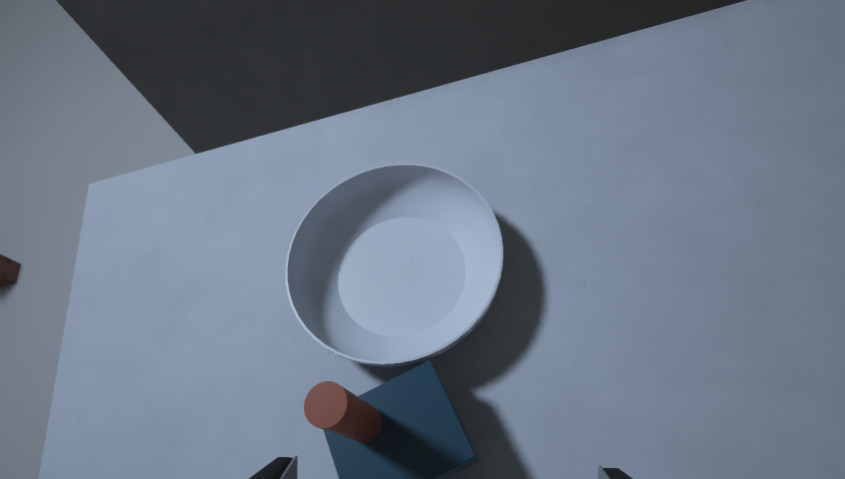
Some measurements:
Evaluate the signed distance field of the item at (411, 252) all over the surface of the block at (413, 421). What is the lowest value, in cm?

Roughly 0.6 cm.

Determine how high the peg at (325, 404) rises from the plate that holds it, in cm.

Roughly 6.8 cm.

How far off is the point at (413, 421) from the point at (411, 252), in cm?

Roughly 13.8 cm.

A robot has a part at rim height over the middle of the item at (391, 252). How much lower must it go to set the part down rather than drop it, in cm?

Roughly 3.6 cm.

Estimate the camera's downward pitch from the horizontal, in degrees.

Roughly 61 degrees.

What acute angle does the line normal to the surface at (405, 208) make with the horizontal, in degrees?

Roughly 60 degrees.

